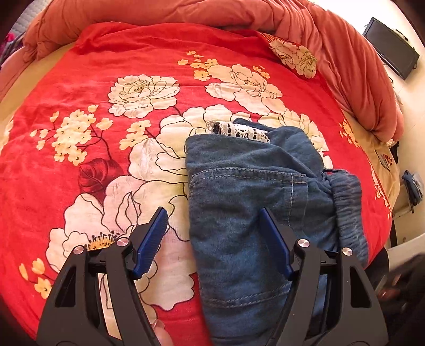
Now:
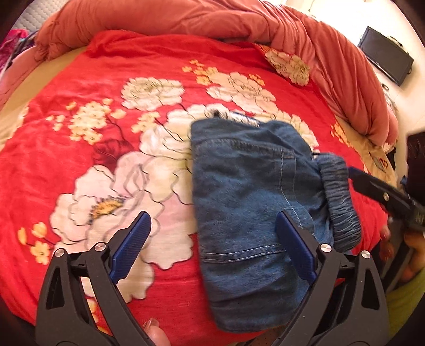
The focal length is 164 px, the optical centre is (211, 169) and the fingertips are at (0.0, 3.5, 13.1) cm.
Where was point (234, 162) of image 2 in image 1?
[237, 197]
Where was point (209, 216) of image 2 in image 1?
[210, 263]
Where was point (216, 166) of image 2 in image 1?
[217, 205]
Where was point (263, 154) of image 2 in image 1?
[271, 181]
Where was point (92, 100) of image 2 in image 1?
[76, 108]
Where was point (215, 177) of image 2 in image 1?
[216, 219]
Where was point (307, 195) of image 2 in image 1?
[316, 221]
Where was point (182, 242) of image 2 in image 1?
[182, 282]
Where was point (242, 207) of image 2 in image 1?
[245, 249]
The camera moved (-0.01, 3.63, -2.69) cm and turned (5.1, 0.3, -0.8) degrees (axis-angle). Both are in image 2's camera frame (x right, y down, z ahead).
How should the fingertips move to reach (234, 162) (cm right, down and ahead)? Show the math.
Match in image 1: (237, 197)
Lens distortion: small
Corrected for the turn = (237, 197) rotated by (-5.1, -0.3, 0.8) degrees = (236, 213)
Shift in y = 213 - 162 = 51 px
Pixels from centre = 213 - 169 = 44 px
Depth = (focal length * move down - pixels from centre * move ahead) / shift = (164 * 3.63 - 44 * (-2.69)) / 51 = (595.32 - (-118.36)) / 51 = 713.68 / 51 = 14.0 cm
Right of the camera = (x - centre x) * depth / focal length = (234 - 211) * 14.0 / 164 = 2.0 cm
Down from the camera = (y - centre y) * depth / focal length = (162 - 169) * 14.0 / 164 = -0.6 cm
Offset = (right, down, depth) - fingertips = (2.0, -0.6, 14.0) - (0.0, 3.5, 13.1) = (2.0, -4.1, 0.9) cm
Would the fingertips close on that exact spot? no
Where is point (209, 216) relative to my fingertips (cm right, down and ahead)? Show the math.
Match in image 1: (210, 263)
Lens distortion: too large to triangulate
Depth by eye: about 11.5 cm
Right of the camera = (x - centre x) * depth / focal length = (209 - 211) * 11.5 / 164 = -0.1 cm
Down from the camera = (y - centre y) * depth / focal length = (216 - 169) * 11.5 / 164 = 3.3 cm
Offset = (right, down, depth) - fingertips = (-0.1, 3.3, 11.5) - (0.0, 3.5, 13.1) = (-0.1, -0.2, -1.6) cm
Would the fingertips close on that exact spot? yes
